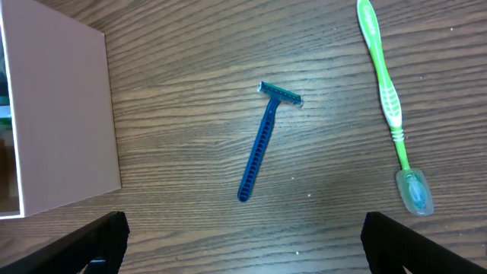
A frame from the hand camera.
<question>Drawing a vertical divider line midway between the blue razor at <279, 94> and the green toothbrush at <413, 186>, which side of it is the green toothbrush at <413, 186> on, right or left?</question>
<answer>right</answer>
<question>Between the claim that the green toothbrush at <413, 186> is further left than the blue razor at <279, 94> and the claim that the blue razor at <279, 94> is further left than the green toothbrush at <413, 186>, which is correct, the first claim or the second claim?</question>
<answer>the second claim</answer>
